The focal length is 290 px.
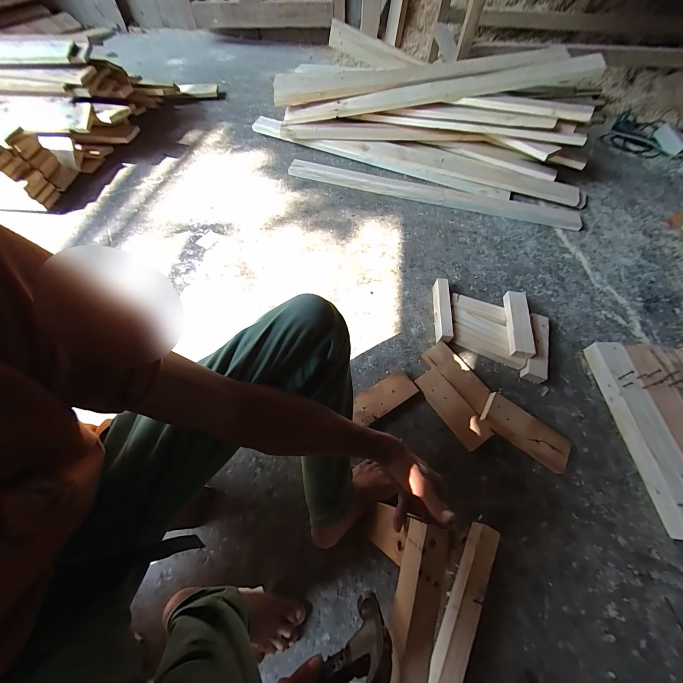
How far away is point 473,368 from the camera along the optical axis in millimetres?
789

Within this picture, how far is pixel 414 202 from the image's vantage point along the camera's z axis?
1.148 m

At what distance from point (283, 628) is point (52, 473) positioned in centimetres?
46.9

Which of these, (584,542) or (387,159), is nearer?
(584,542)

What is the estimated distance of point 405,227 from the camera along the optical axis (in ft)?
3.498

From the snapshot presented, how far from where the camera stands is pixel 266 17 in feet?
6.091

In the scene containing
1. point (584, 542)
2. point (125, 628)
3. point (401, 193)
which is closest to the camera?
point (125, 628)

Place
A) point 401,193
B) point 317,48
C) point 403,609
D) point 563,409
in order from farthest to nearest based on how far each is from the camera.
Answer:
point 317,48, point 401,193, point 563,409, point 403,609

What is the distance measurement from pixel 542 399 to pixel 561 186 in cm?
97.5

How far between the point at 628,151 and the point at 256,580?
93.73 inches

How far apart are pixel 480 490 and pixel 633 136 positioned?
2.152 meters

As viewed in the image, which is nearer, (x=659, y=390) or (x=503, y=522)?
(x=503, y=522)

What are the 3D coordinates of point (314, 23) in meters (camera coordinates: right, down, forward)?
(-0.177, -2.058, 1.866)

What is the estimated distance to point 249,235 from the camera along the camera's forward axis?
1.016m

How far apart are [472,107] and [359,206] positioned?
1.869 feet

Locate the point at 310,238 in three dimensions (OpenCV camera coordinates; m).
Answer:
(-0.110, -0.360, 1.008)

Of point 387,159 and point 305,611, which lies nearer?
point 305,611

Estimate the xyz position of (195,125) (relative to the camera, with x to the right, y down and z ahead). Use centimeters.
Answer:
(-71.4, -105.6, 141.1)

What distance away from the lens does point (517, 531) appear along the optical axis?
599mm

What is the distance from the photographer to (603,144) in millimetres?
1515

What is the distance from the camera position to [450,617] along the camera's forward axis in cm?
50.6

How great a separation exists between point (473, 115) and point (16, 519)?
5.050 ft

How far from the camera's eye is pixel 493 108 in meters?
1.095
